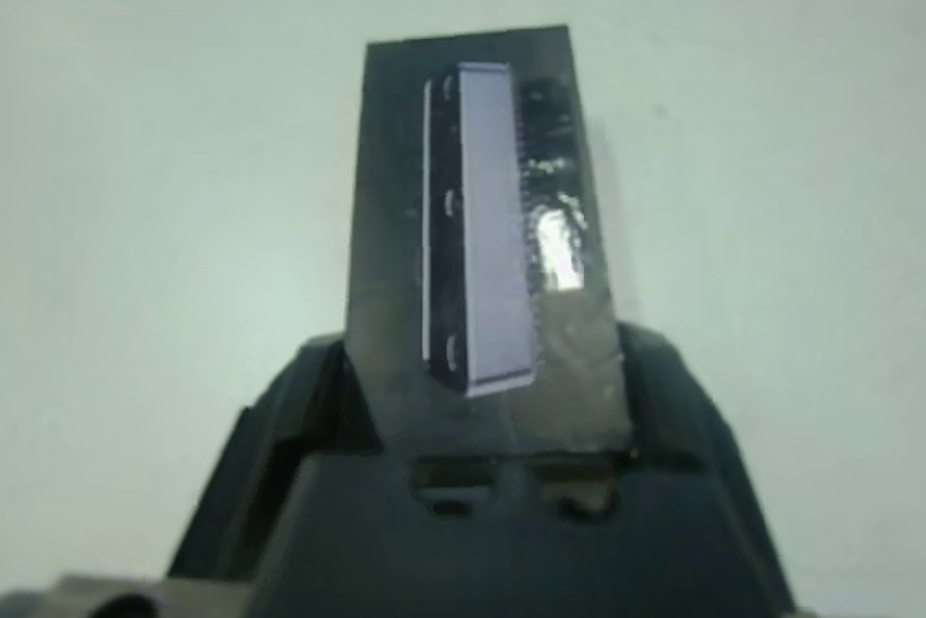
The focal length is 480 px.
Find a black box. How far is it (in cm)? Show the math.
Pixel: (483, 347)
Edges: (352, 260), (599, 237)
Span in the image = √((599 − 352)² + (260 − 237)²) = 248 px
True span ≈ 5.3 cm
Distance from the camera = focal length × true span ÷ span in the image = 480 × 5.3 ÷ 248 = 10.3 cm
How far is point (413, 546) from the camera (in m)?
0.05
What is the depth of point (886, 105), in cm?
15.5
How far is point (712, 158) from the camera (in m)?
0.15
